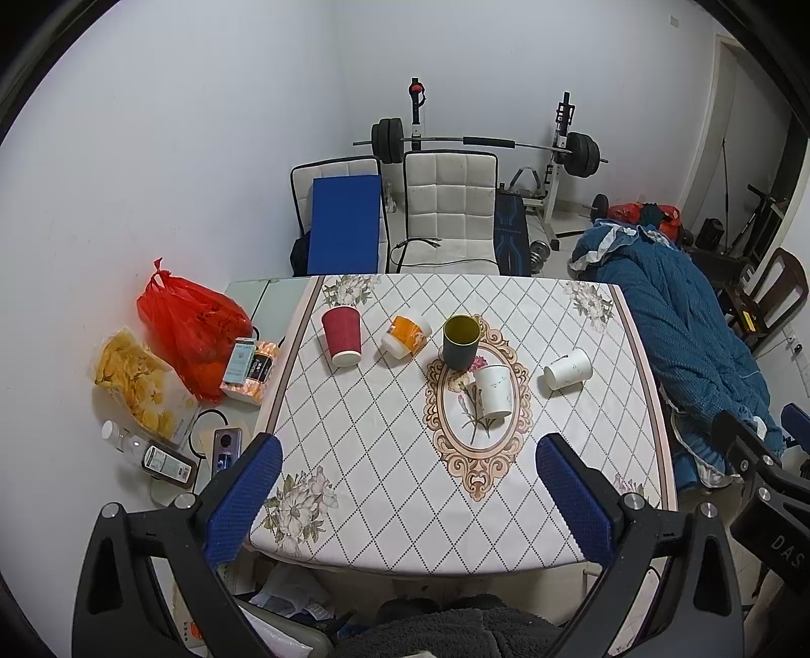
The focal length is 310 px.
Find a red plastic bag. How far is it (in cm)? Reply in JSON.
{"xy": [195, 329], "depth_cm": 55.9}
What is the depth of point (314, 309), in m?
0.755
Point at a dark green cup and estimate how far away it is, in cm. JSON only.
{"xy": [460, 341], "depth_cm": 58.9}
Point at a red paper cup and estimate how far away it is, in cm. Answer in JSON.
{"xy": [343, 336], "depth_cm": 62.0}
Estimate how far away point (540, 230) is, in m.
2.061
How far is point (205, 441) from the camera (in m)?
0.560
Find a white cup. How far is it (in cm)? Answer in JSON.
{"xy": [492, 391], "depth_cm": 53.3}
